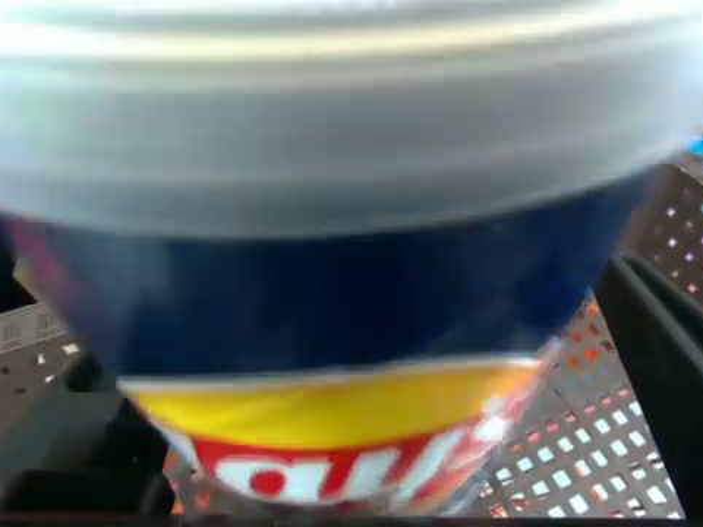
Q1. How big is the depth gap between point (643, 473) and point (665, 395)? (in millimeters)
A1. 129 millimetres.

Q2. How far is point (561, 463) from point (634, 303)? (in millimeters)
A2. 157 millimetres.

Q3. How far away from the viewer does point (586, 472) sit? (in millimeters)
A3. 214 millimetres.

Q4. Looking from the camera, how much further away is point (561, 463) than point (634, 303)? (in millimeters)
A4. 125 millimetres.

